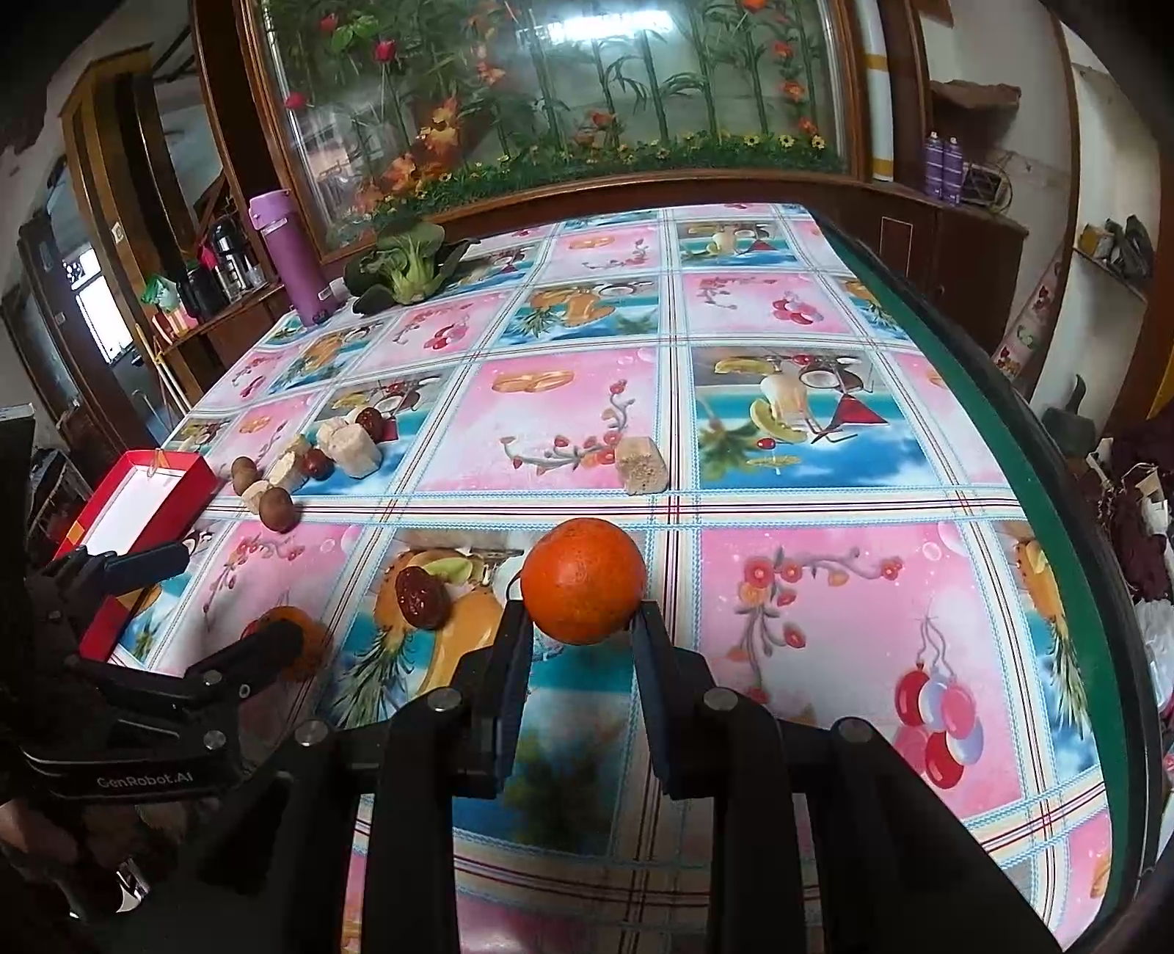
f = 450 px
<question>Would a line sliding down from the top of the photo reach the orange at (585,574) before the purple flask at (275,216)?</question>
<answer>no</answer>
<question>Moving a pointer rightward across the image, is the orange at (585,574) reached after the purple flask?</question>
<answer>yes</answer>
<question>The gripper is over the orange at (585,574) and must go to the purple flask. Which way across the image should it move, left or right?</question>
<answer>left</answer>
<question>With y measured upward from the image's bottom edge, is the y of the orange at (585,574) greater than the y of the purple flask?</question>
<answer>no</answer>
